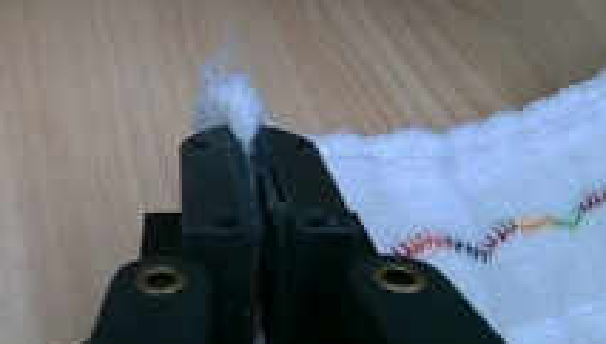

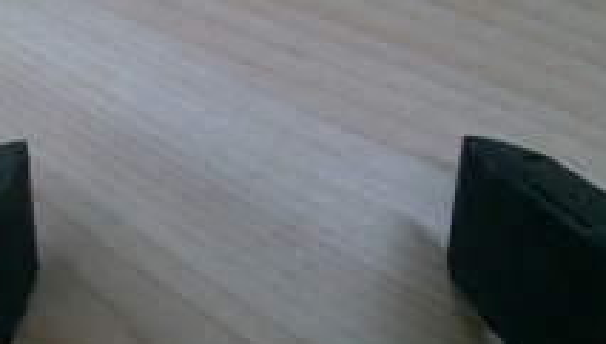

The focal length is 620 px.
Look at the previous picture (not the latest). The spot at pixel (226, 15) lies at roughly 20.3 cm from the camera.
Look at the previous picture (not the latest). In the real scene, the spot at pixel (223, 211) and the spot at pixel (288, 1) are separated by 14.9 cm, point to point.
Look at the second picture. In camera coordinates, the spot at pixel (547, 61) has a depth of 13.8 cm.
